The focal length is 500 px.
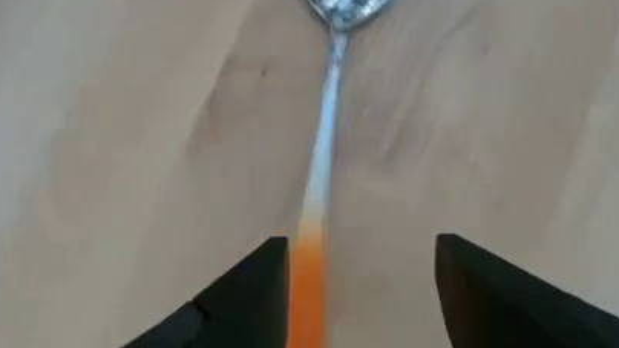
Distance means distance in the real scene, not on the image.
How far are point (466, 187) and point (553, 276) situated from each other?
4.6cm

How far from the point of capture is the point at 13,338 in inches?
7.05

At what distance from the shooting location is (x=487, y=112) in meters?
0.194

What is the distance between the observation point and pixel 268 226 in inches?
7.34

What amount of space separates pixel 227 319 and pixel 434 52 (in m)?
0.158

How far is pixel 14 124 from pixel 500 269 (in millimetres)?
185

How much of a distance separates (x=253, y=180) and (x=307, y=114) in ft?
0.108

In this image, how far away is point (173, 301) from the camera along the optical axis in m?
0.182

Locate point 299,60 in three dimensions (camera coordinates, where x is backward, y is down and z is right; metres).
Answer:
(-0.197, -0.045, -0.004)

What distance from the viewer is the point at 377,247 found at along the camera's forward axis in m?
0.186

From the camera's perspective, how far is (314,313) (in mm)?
180

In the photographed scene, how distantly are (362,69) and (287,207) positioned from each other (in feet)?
0.204

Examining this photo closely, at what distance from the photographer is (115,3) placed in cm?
20.0

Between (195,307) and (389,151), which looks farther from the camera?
(389,151)

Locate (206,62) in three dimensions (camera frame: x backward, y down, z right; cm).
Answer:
(-19.6, -4.4, -4.1)

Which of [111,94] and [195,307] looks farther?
[111,94]

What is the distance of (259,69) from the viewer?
196 millimetres

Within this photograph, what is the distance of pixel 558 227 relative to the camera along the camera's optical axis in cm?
18.7

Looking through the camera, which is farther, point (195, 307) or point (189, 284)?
point (189, 284)

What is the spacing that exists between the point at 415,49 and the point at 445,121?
0.031 meters

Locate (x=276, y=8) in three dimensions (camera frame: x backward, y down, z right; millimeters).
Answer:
(-200, -67, -13)
